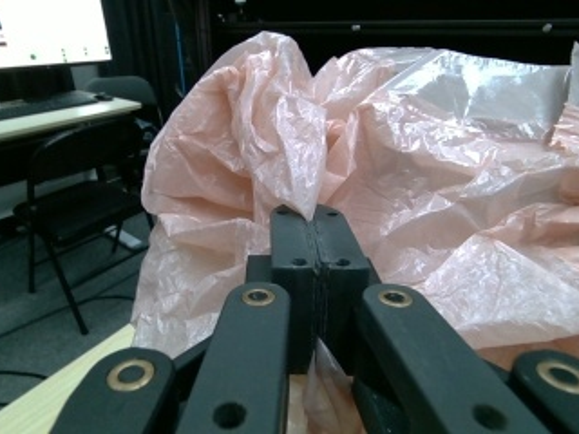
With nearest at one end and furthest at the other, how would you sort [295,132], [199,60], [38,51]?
[295,132] < [199,60] < [38,51]

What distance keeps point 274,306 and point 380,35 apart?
1356 millimetres

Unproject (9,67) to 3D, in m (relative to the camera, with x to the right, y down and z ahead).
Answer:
(-1.259, -0.673, 1.696)

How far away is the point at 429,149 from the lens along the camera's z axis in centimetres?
14.8

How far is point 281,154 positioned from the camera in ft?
0.435

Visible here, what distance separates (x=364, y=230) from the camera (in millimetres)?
142

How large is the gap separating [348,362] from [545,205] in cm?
9.9

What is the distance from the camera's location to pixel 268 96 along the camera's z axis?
0.494ft

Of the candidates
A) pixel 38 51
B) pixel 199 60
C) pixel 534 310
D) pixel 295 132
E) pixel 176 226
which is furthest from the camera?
pixel 38 51

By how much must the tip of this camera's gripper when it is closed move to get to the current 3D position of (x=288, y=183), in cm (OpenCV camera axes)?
(-0.5, -1.8, 0.9)

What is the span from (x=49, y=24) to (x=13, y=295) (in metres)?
1.253

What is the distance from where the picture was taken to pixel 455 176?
0.144 meters

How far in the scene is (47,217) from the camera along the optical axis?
1.428 meters

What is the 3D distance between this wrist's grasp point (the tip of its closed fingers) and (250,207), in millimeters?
54

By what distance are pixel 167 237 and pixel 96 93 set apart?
2.185m

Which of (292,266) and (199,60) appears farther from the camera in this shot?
(199,60)

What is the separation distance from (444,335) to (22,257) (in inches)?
92.34

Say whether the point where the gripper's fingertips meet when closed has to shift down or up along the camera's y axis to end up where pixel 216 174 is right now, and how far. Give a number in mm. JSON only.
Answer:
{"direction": "up", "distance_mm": 25}

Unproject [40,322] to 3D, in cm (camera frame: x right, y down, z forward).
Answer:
(-100.6, 42.8, 153.1)

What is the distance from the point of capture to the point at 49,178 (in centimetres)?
128.6

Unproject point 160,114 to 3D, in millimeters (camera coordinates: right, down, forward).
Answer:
(-826, -651, 2461)

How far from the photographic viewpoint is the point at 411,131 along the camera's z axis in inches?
6.03

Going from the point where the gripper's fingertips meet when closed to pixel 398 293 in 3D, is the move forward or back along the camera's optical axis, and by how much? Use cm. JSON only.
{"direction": "back", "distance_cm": 3.7}

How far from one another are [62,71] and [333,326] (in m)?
2.452

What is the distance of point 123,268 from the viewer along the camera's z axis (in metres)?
1.866

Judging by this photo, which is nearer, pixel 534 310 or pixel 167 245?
pixel 534 310

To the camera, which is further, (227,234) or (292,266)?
(227,234)
